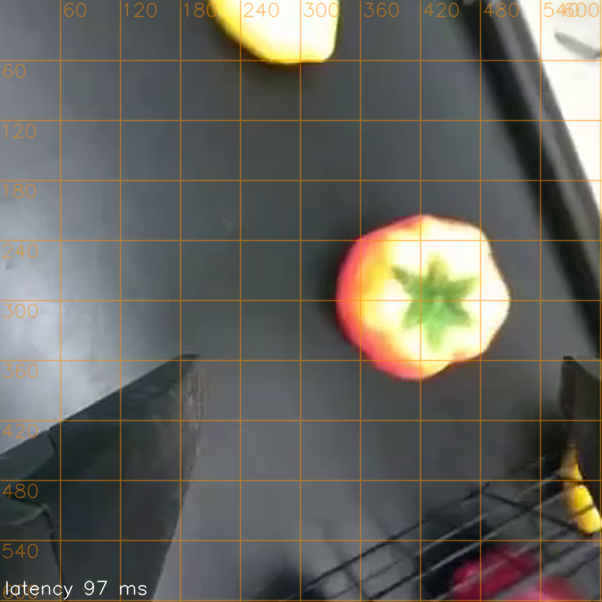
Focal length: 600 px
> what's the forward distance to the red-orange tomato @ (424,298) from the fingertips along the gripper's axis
6.3 inches more.
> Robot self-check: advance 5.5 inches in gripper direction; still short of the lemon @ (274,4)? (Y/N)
Y
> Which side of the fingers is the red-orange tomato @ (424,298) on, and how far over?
Approximately 1.1 inches to the right.
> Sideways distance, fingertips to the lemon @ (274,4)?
1.6 inches to the left, approximately.
